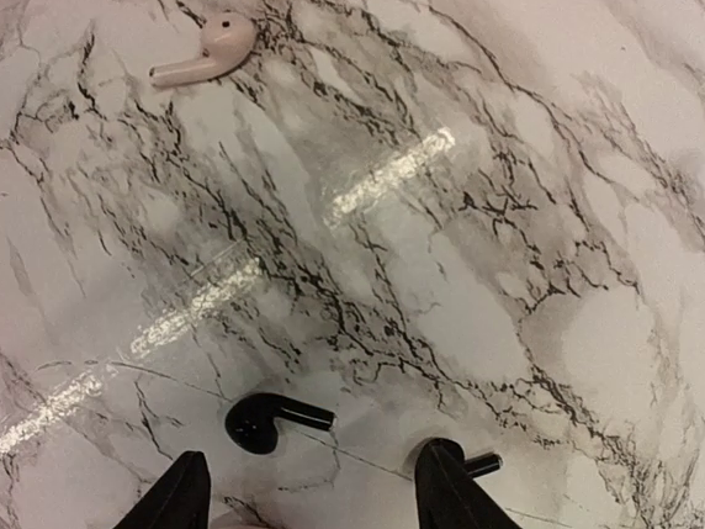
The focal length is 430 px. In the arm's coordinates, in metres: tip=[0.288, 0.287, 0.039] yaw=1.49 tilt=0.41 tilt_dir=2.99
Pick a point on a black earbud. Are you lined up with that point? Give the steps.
Black earbud: at (250, 426)
Going straight down, the gripper lands at: (311, 429)
Offset right in the picture ≈ -0.017 m
Offset up in the picture ≈ 0.003 m
Picture right, in the arm's axes = (cos(yaw), sin(yaw)) = (cos(1.49), sin(1.49)) = (0.081, 0.997)
Picture up, in the arm's axes = (-sin(yaw), cos(yaw)) = (-0.997, 0.081)
Move = offset right × picture right + offset up × picture up = -0.017 × (0.081, 0.997) + 0.003 × (-0.997, 0.081) = (-0.004, -0.017) m
Target = tip + move = (0.288, 0.287) + (-0.004, -0.017) = (0.284, 0.270) m
Distance to move = √((-0.004)² + (-0.017)²) = 0.017 m
Lined up (within 0.02 m)? 0.017 < 0.02, so yes
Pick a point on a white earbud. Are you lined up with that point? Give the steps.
White earbud: at (228, 35)
Going straight down, the gripper lands at: (311, 429)
Offset right in the picture ≈ -0.021 m
Offset up in the picture ≈ 0.111 m
Picture right, in the arm's axes = (cos(yaw), sin(yaw)) = (cos(1.49), sin(1.49)) = (0.081, 0.997)
Picture up, in the arm's axes = (-sin(yaw), cos(yaw)) = (-0.997, 0.081)
Move = offset right × picture right + offset up × picture up = -0.021 × (0.081, 0.997) + 0.111 × (-0.997, 0.081) = (-0.112, -0.012) m
Target = tip + move = (0.288, 0.287) + (-0.112, -0.012) = (0.176, 0.275) m
Distance to move = √((-0.112)² + (-0.012)²) = 0.113 m
Lined up (within 0.02 m)? 0.113 ≥ 0.02, so no
